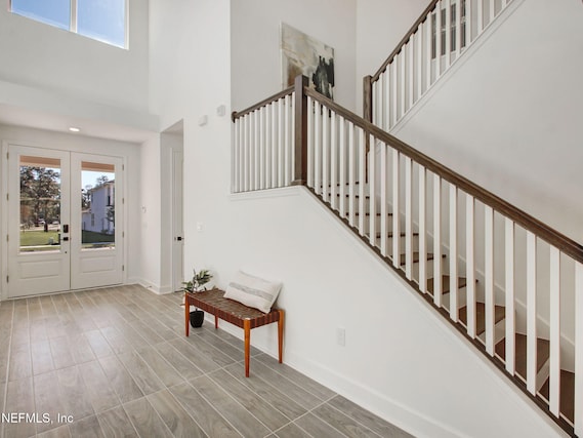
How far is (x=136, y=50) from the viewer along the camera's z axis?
5346mm

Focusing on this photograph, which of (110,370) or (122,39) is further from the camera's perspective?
(122,39)

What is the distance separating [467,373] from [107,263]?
227 inches

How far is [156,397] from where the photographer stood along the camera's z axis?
2.22 metres

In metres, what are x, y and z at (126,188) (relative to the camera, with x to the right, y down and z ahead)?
(-3.10, -0.58, 5.70)

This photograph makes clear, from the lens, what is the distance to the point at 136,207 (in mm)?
5835

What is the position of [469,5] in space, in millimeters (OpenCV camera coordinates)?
(1545, -1849, 2674)

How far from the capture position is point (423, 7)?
4.18 m

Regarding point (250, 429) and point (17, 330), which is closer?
point (250, 429)

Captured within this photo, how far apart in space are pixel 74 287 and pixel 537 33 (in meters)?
6.84

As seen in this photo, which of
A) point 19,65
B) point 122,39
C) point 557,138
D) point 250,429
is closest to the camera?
point 250,429

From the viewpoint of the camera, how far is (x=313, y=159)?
275 centimetres

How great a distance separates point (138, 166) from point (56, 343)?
358cm

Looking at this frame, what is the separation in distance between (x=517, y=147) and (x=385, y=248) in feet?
5.09

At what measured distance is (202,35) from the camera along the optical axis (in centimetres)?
391

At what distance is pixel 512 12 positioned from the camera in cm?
257

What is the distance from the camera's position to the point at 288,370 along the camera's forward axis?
265 cm

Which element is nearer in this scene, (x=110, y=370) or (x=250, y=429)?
(x=250, y=429)

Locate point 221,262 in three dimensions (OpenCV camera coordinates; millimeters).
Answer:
(-821, 506, 3588)

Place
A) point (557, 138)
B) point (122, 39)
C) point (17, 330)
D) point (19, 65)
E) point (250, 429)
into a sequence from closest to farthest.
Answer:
point (250, 429) < point (557, 138) < point (17, 330) < point (19, 65) < point (122, 39)

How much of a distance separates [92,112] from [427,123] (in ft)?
14.8

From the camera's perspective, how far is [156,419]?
6.53ft

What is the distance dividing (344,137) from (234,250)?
5.78 ft
